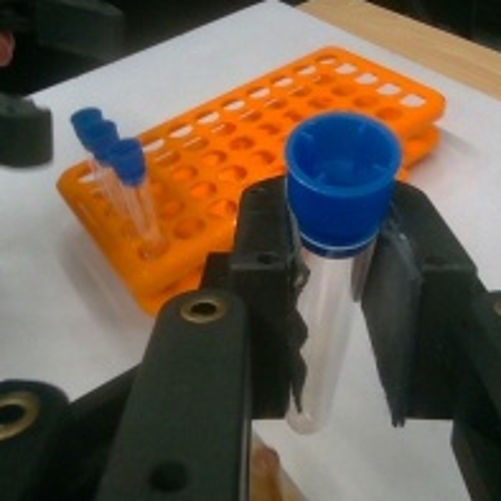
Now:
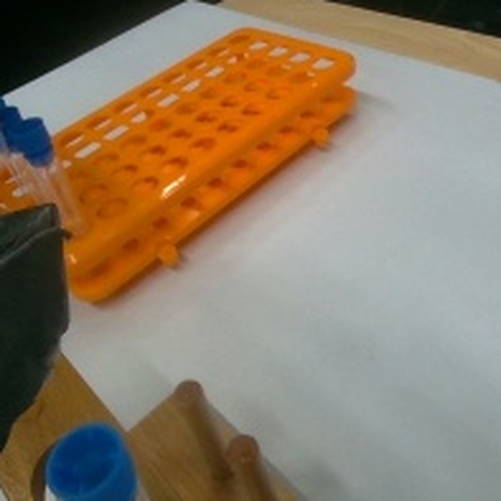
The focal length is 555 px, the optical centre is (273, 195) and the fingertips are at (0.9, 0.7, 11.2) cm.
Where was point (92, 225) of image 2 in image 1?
[169, 242]
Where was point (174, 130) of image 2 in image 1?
[255, 151]
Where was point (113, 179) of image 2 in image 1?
[191, 195]
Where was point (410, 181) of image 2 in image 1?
[488, 239]
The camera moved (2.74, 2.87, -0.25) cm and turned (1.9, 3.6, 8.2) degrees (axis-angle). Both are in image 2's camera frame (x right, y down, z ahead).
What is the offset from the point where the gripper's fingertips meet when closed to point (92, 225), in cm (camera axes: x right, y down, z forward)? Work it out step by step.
Match in image 1: (169, 242)
Lens distortion: small
Corrected for the turn = (169, 242) rotated by (-1.9, -3.6, -8.2) degrees = (141, 278)
Disparity in y = 278 - 225 = 53 px
Pixels from centre = 278 - 195 = 83 px
Depth = (focal length * move down - pixels from centre * move ahead) / disparity = (555 * 2.87 - 83 * (-0.25)) / 53 = (1592.85 - (-20.75)) / 53 = 1613.6 / 53 = 30.4 cm
Right of the camera = (x - centre x) * depth / focal length = (92 - 273) * 30.4 / 555 = -9.9 cm
Down from the camera = (y - centre y) * depth / focal length = (225 - 195) * 30.4 / 555 = 1.6 cm
Offset = (right, down, depth) - fingertips = (-9.9, 1.6, 30.4) - (0.9, 0.7, 11.2) = (-10.8, 0.9, 19.2) cm
Between the fingers? no
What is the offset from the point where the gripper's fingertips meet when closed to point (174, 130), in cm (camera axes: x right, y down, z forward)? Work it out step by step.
Match in image 1: (255, 151)
Lens distortion: small
Corrected for the turn = (255, 151) rotated by (-1.9, -3.6, -8.2) degrees = (215, 175)
Disparity in y = 175 - 130 = 45 px
Pixels from centre = 175 - 195 = -20 px
Depth = (focal length * move down - pixels from centre * move ahead) / disparity = (555 * 2.87 - (-20) * (-0.25)) / 45 = (1592.85 - 5) / 45 = 1587.85 / 45 = 35.3 cm
Right of the camera = (x - centre x) * depth / focal length = (174 - 273) * 35.3 / 555 = -6.3 cm
Down from the camera = (y - centre y) * depth / focal length = (130 - 195) * 35.3 / 555 = -4.1 cm
Offset = (right, down, depth) - fingertips = (-6.3, -4.1, 35.3) - (0.9, 0.7, 11.2) = (-7.2, -4.8, 24.1) cm
Between the fingers? no
